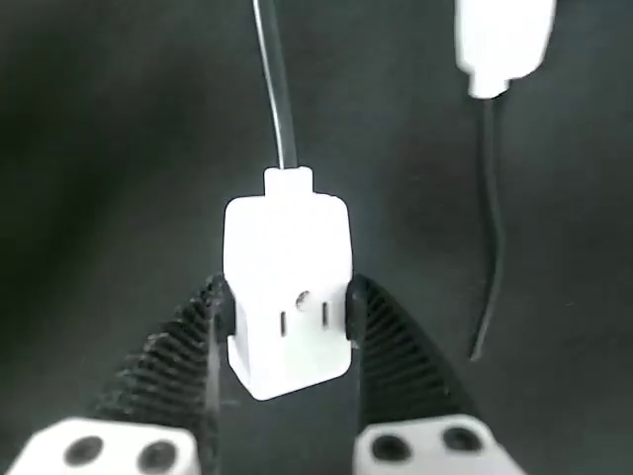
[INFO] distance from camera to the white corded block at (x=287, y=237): 12.2 cm
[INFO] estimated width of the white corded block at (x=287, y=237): 3.4 cm
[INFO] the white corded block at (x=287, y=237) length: 6.4 cm
